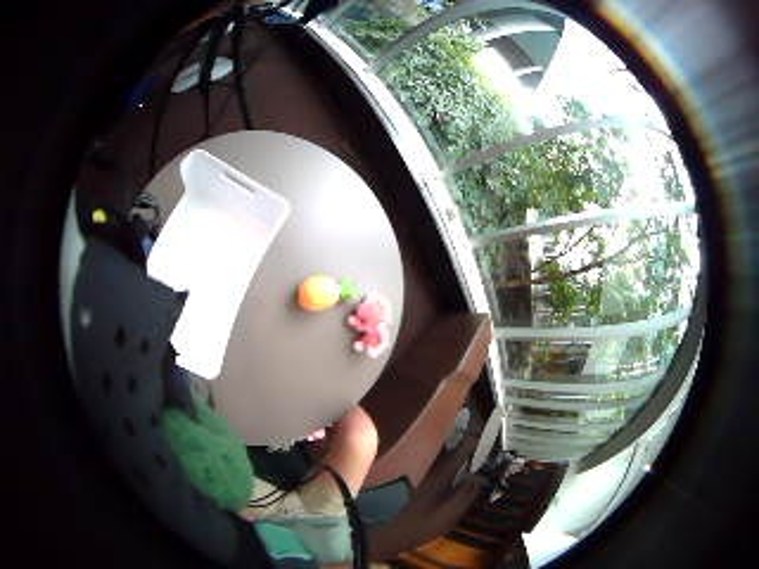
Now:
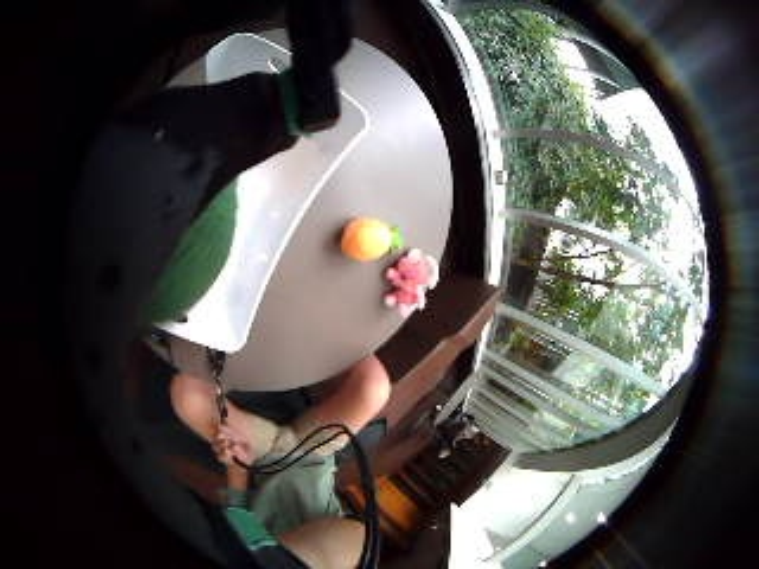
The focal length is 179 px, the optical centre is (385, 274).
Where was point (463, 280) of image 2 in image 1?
[449, 319]
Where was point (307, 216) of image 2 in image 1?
[268, 283]
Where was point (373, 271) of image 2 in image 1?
[334, 321]
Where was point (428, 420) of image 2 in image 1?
[466, 471]
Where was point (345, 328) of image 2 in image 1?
[320, 378]
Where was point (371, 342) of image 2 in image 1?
[352, 393]
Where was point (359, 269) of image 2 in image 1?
[319, 321]
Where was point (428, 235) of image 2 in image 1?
[382, 282]
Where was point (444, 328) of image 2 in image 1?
[442, 369]
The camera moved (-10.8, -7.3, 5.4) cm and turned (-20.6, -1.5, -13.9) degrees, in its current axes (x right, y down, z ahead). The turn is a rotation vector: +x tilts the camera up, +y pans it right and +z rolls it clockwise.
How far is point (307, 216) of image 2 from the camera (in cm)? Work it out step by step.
In image 1: (268, 283)
Lens distortion: too large to triangulate
Estimated depth ≈ 31.6 cm
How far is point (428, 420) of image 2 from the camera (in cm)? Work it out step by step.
In image 1: (466, 471)
Lens distortion: too large to triangulate
Estimated depth ≈ 311.4 cm
